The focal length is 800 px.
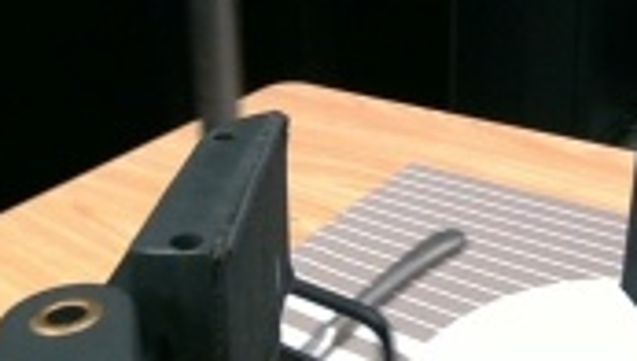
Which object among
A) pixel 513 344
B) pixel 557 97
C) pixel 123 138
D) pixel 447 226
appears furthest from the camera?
pixel 557 97

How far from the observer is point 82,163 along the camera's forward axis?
4.579 ft

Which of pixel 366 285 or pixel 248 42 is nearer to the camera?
pixel 366 285

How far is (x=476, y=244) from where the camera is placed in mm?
437

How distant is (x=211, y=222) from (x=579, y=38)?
1.536m

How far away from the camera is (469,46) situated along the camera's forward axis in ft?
5.075

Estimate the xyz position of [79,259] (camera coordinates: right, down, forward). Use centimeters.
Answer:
(-13.5, 4.4, 47.7)

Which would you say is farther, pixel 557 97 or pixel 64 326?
pixel 557 97

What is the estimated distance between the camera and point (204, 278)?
0.236ft

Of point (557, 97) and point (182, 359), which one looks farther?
point (557, 97)

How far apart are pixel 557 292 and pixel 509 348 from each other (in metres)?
0.038

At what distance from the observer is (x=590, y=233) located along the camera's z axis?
0.432m

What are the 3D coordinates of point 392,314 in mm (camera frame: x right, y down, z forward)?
(37, 65, 393)

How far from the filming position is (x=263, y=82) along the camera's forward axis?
1617 mm

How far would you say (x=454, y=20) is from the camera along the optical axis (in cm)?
148.0

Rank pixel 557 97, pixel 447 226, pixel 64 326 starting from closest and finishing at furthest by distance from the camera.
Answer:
pixel 64 326 → pixel 447 226 → pixel 557 97

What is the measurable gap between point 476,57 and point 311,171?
3.671 ft

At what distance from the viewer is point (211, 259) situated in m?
0.072

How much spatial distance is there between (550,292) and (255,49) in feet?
4.223

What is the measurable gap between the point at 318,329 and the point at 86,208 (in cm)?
21.6

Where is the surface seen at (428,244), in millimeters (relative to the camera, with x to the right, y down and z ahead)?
(61, 34, 433)

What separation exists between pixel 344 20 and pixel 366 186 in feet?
3.732

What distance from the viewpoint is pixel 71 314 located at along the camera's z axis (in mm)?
70
